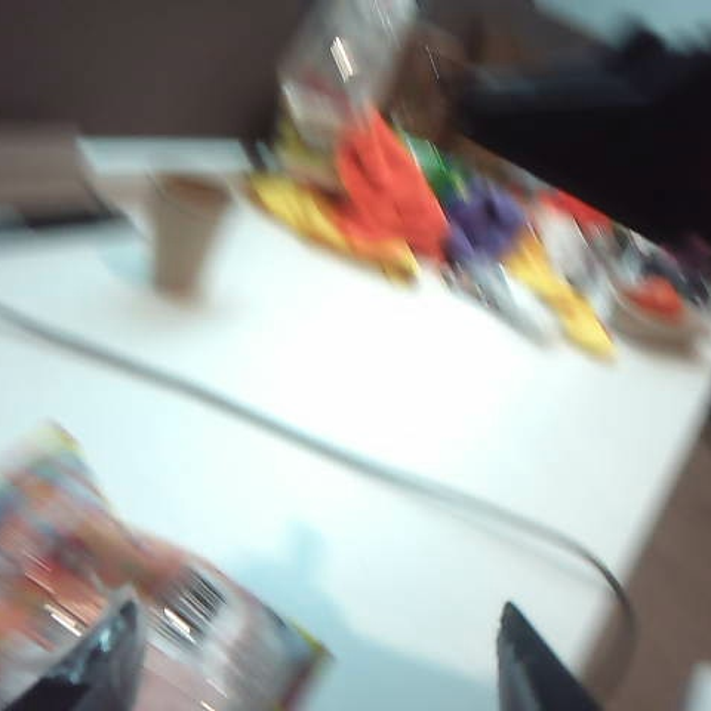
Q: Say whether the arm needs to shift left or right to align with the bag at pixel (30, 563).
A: Left
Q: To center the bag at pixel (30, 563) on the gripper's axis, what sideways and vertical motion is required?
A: Left 12 cm, then down 11 cm
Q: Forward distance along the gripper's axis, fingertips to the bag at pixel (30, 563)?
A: 12 cm
